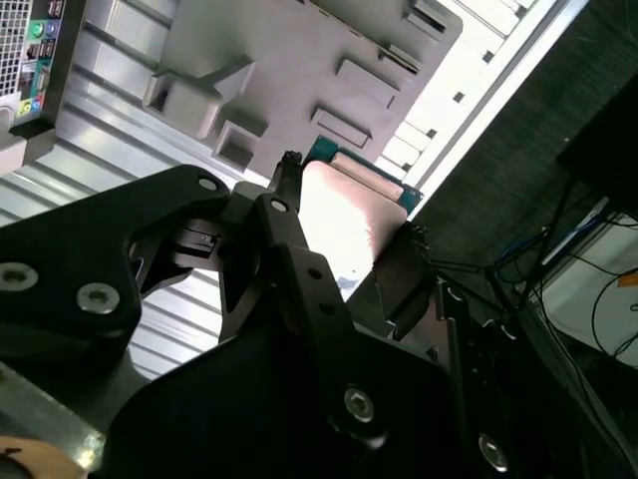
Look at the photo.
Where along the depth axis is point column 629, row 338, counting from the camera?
138.9 centimetres
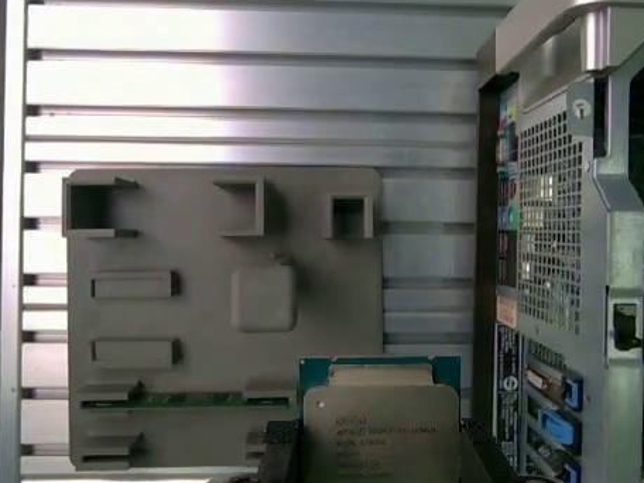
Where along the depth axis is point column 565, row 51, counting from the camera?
26.4 centimetres
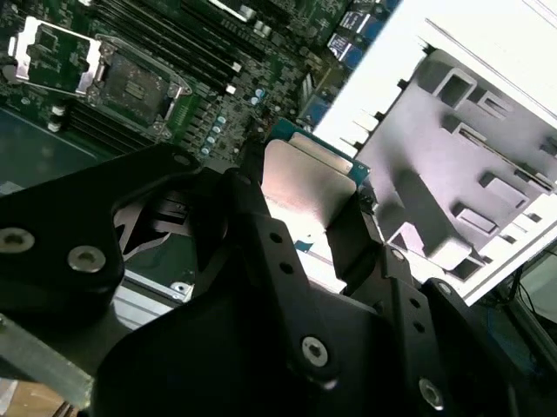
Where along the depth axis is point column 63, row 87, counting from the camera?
35.8 centimetres
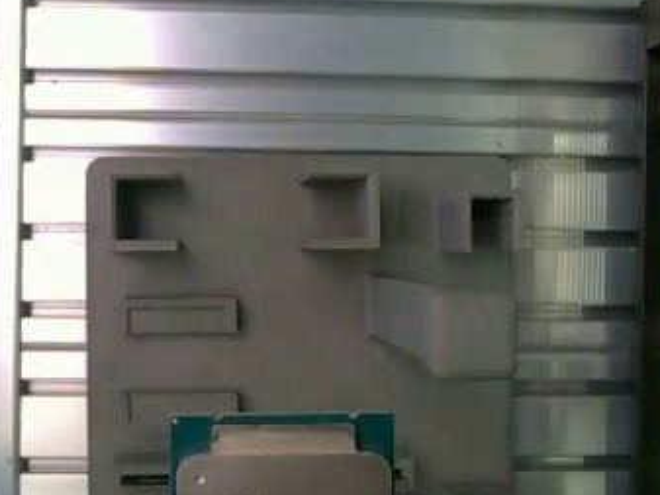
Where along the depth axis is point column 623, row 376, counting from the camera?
43.6 centimetres
